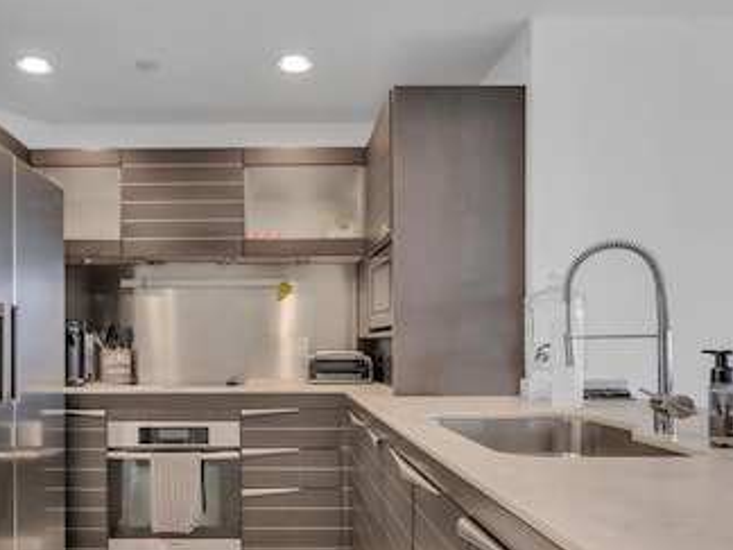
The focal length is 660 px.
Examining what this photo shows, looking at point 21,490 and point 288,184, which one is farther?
point 288,184

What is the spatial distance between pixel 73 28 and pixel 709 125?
8.45 ft

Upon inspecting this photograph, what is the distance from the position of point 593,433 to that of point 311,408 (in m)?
1.53

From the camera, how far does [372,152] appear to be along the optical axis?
3.44 metres

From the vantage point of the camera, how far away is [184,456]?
9.89ft

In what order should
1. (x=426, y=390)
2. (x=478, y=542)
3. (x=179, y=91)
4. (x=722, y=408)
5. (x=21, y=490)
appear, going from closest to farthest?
(x=478, y=542), (x=722, y=408), (x=21, y=490), (x=426, y=390), (x=179, y=91)

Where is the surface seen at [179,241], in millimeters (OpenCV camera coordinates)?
(-1026, -181, 3521)

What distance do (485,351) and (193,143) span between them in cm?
214

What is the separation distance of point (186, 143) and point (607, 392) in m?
2.65

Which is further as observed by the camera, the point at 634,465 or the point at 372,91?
the point at 372,91

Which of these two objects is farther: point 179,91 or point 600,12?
point 179,91

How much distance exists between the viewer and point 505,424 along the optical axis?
2.07 metres

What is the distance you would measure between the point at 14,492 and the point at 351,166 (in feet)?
7.76

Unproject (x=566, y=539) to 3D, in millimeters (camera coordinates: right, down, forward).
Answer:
(212, 287, 723)

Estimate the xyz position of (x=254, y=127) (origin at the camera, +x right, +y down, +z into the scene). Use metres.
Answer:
(-0.67, -0.85, 3.88)

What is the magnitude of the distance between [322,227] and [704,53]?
1887mm

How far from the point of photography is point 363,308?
3.76 m

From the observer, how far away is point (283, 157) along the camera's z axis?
12.0 feet

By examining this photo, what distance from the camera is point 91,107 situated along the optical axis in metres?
3.49

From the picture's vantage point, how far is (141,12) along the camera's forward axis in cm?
253

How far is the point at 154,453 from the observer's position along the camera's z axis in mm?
3010

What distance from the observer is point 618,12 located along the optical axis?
2823mm

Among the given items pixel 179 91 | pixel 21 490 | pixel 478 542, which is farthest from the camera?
pixel 179 91
